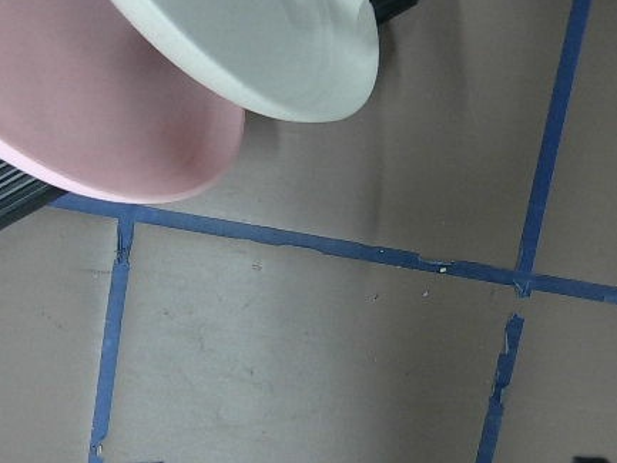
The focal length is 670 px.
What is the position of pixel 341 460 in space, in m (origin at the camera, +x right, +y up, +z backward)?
(0.020, -0.143, -0.415)

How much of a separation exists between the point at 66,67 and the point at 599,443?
36.8 cm

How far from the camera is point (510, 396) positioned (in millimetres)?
403

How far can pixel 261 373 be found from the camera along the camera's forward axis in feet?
1.337

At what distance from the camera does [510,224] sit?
387mm

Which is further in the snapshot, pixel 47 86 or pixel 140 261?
pixel 140 261

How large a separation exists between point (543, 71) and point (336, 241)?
0.494 ft

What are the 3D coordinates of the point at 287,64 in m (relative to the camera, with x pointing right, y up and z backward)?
(-0.010, 0.075, -0.301)

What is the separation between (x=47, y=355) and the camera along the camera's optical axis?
41.3cm

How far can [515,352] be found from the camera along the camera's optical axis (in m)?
0.398

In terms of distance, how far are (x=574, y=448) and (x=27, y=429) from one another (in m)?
0.342

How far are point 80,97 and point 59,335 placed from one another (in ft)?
0.589

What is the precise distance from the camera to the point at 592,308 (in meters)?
0.392

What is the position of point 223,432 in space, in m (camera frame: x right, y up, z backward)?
(-0.053, -0.125, -0.415)

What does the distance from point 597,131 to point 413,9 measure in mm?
125

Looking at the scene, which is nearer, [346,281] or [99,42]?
[99,42]

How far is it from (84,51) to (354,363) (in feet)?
0.754

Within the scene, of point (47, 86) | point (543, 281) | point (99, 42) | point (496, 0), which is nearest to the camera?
point (47, 86)

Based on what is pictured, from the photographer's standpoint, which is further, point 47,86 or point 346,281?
point 346,281

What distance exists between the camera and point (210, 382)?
410mm

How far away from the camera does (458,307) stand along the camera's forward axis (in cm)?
39.5

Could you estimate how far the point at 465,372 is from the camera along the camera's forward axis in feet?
1.316

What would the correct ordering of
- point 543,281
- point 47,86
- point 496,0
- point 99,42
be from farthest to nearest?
point 543,281 → point 496,0 → point 99,42 → point 47,86
